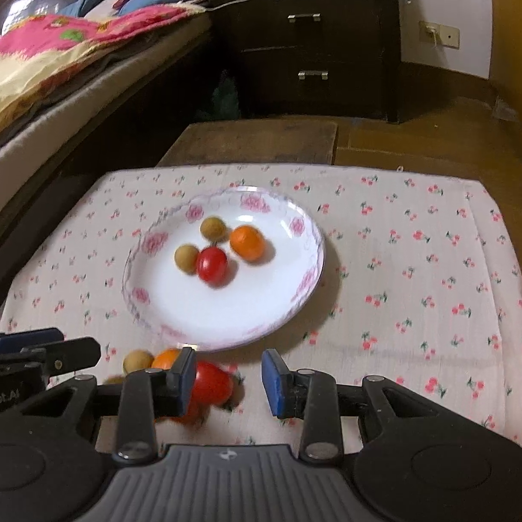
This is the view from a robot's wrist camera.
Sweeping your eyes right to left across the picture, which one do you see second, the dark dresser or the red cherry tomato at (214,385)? the red cherry tomato
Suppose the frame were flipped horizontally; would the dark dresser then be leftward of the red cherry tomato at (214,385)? yes
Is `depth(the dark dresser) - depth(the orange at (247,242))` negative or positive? positive
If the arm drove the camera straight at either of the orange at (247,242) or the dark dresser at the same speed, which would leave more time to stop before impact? the dark dresser
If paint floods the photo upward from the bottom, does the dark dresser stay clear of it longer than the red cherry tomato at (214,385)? yes
